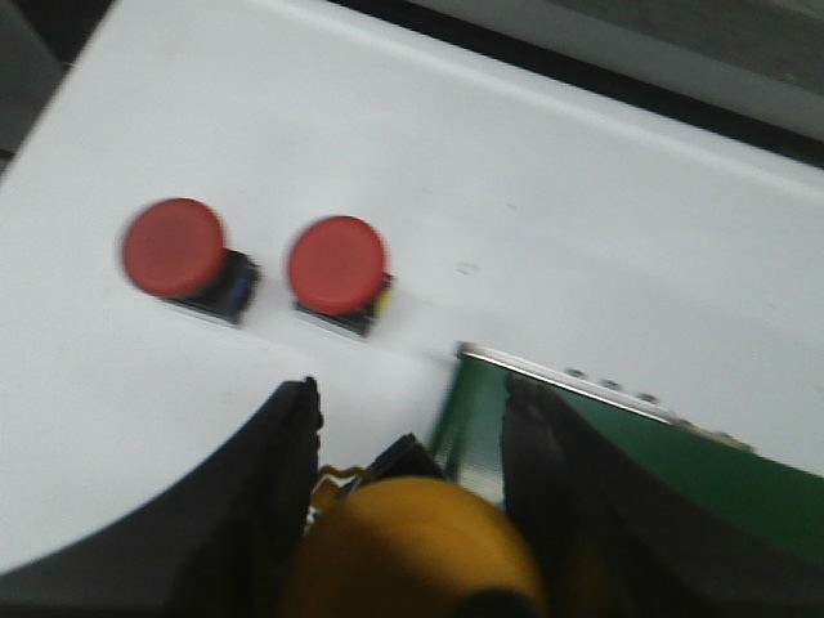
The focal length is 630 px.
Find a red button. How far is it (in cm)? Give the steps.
Location: (173, 243)
Edges: (122, 247), (223, 247)
Size in the image = 223 - 122 = 101 px
Physical size: about 3.5 cm
Depth = focal length * physical size / size in the image = 630 * 3.5 / 101 = 21.8 cm
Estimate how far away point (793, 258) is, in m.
0.321
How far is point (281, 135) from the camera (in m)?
0.323
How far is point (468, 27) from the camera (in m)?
0.341
